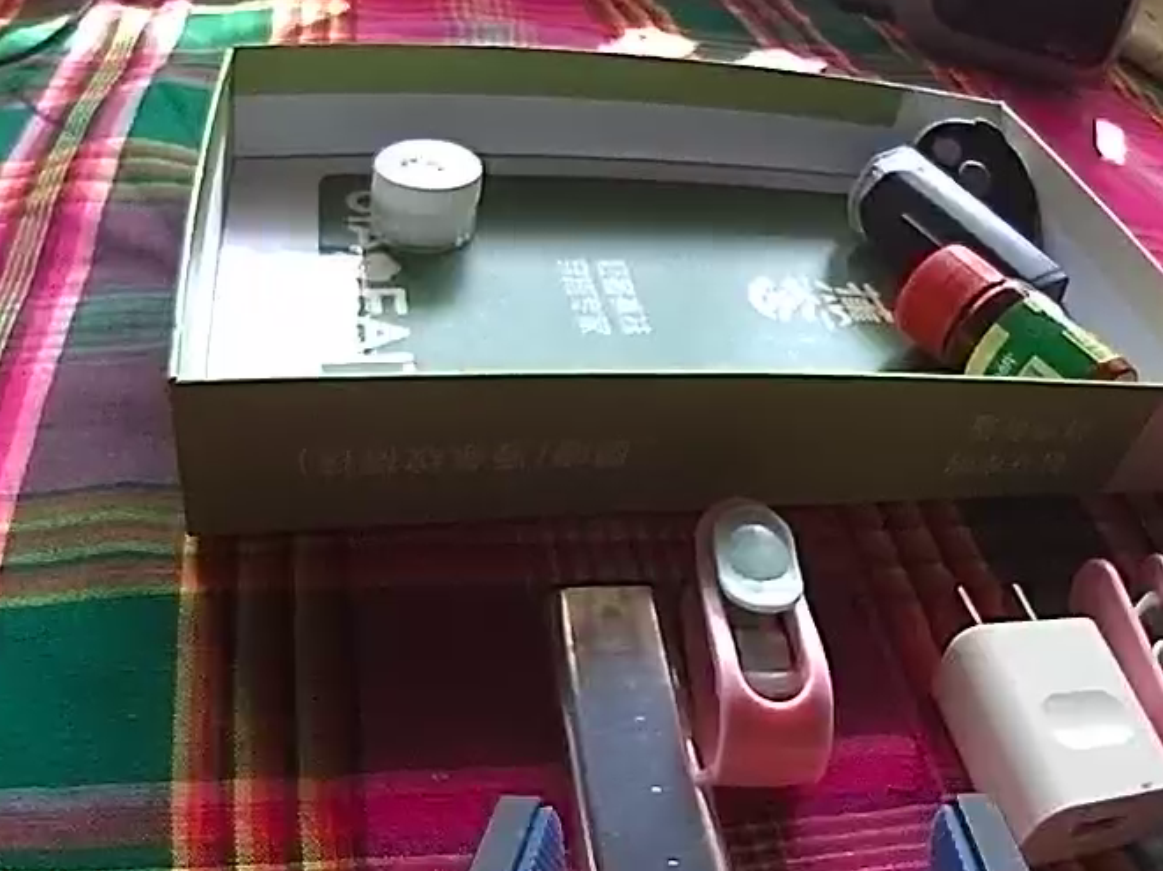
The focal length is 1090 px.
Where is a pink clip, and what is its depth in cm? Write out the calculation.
Pixel: (759, 651)
Endpoints: (704, 651), (820, 639)
Size in the image = √((820 − 704)² + (651 − 639)²) = 117 px
Actual size ≈ 1.9 cm
Depth = focal length × actual size ÷ size in the image = 1090 × 1.9 ÷ 117 = 17.7 cm
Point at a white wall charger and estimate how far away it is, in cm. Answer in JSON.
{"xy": [1068, 732], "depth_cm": 17.6}
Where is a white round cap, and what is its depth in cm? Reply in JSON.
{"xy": [426, 194], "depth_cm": 24.0}
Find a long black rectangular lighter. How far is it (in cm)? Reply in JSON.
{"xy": [655, 790], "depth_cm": 16.1}
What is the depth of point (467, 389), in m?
0.173
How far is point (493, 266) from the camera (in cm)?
25.5
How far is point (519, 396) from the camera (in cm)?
17.8
